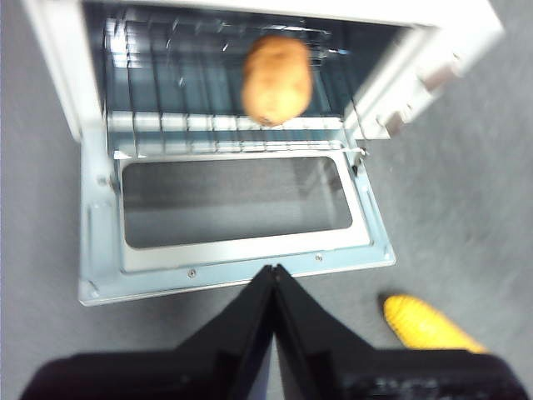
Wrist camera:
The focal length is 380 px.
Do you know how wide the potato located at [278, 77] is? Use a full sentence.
To grasp the potato located at [278, 77], the gripper must open about 6.3 cm.
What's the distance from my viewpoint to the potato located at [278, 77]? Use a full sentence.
Looking through the camera, the potato located at [278, 77] is about 31.9 cm away.
